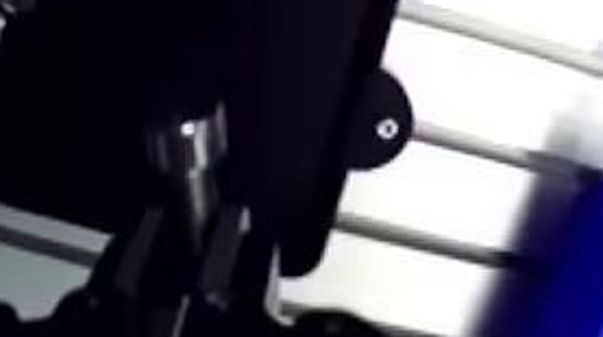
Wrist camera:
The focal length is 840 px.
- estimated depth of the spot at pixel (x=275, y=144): 36.1 cm
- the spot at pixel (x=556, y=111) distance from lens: 35.8 cm
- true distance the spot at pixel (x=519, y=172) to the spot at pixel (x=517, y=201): 1.4 cm
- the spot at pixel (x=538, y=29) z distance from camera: 34.5 cm
